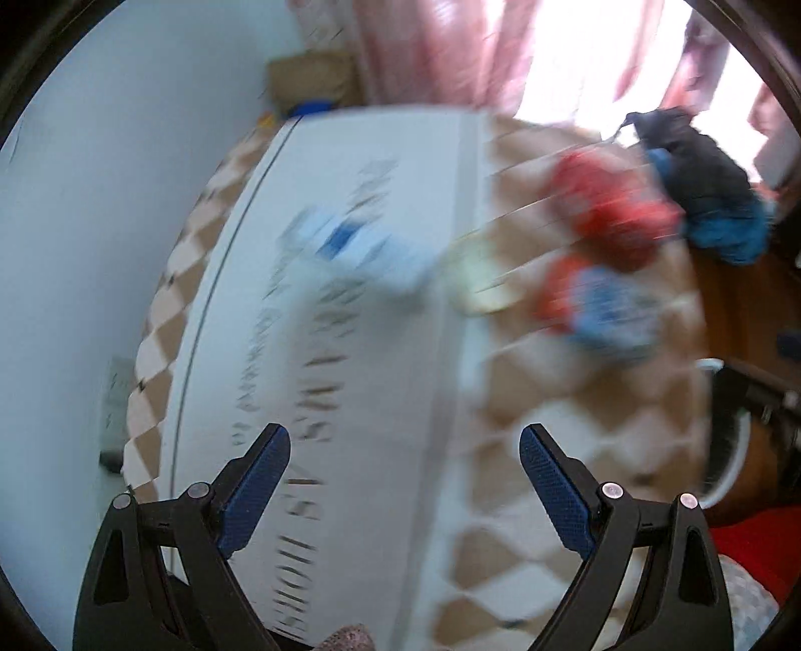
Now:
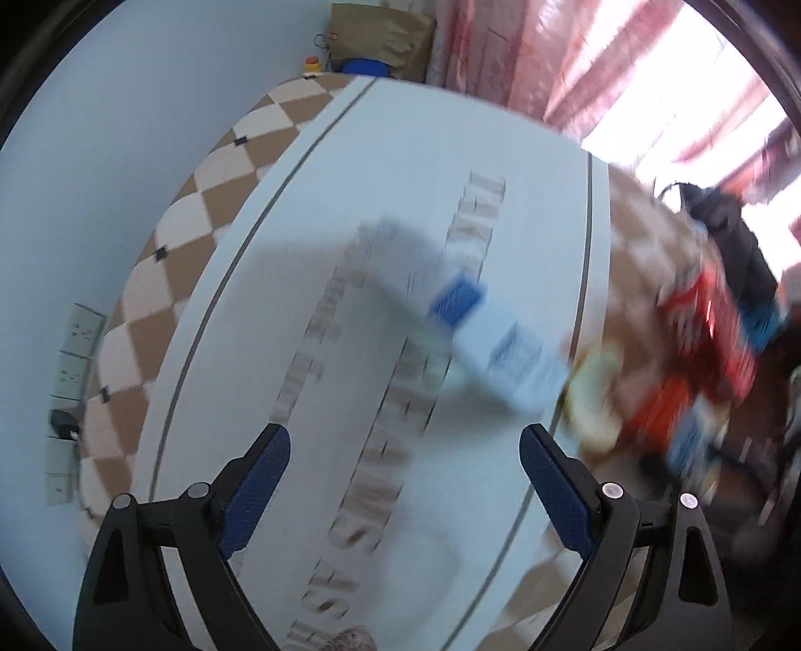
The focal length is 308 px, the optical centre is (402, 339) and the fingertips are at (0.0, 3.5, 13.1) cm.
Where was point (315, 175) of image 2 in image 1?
[261, 201]
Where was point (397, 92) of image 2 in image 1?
[312, 125]
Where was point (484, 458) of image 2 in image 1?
[395, 360]
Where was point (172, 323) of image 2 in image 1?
[183, 322]
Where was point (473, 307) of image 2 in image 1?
[354, 233]
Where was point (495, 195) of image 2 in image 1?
[390, 170]
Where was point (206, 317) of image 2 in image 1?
[203, 316]
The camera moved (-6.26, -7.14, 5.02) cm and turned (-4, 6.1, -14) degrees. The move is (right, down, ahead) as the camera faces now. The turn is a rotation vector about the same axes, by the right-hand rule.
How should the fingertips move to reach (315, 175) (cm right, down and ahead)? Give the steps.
In image 1: (261, 201)
Lens distortion: too large to triangulate
Estimated depth ≈ 17.5 cm
Right of the camera ≈ -5.7 cm
Down from the camera ≈ -10.7 cm
Offset = (right, down, depth) - fingertips = (-5.7, -10.7, 17.5) - (0.0, 3.5, 13.1) = (-5.7, -14.2, 4.4) cm
Would closing now pinch that exact spot? no
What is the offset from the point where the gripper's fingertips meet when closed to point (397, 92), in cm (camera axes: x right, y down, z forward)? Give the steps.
In image 1: (312, 125)
Lens distortion: too large to triangulate
Estimated depth ≈ 20.3 cm
Right of the camera ≈ -0.4 cm
Down from the camera ≈ -21.4 cm
Offset = (right, down, depth) - fingertips = (-0.4, -21.4, 20.3) - (0.0, 3.5, 13.1) = (-0.4, -24.9, 7.2) cm
Would closing now pinch that exact spot? no
